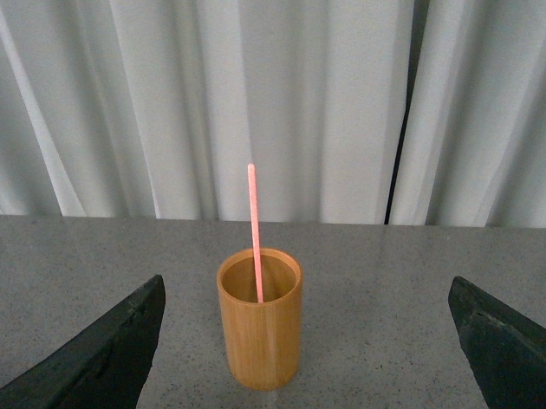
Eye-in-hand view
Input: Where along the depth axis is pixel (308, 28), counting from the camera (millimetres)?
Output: 506
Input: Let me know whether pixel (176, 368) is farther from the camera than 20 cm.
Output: yes
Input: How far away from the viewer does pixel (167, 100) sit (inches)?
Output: 21.4
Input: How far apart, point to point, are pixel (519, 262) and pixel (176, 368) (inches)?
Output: 20.9
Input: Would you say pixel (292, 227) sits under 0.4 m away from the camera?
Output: no
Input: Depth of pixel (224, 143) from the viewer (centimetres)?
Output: 57.5
